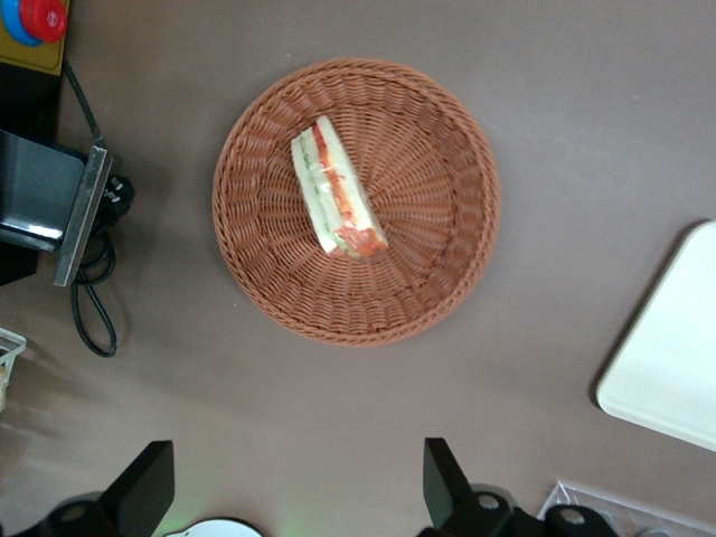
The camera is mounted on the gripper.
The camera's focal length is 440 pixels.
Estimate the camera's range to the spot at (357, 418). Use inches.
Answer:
22.6 in.
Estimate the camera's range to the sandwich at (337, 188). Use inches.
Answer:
15.3 in.
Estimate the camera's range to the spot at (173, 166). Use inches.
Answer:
19.2 in.
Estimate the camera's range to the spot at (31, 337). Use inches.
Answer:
21.8 in.
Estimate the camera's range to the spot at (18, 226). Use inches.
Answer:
17.6 in.
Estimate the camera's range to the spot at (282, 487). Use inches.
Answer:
24.0 in.
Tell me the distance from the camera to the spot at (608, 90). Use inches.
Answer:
17.9 in.
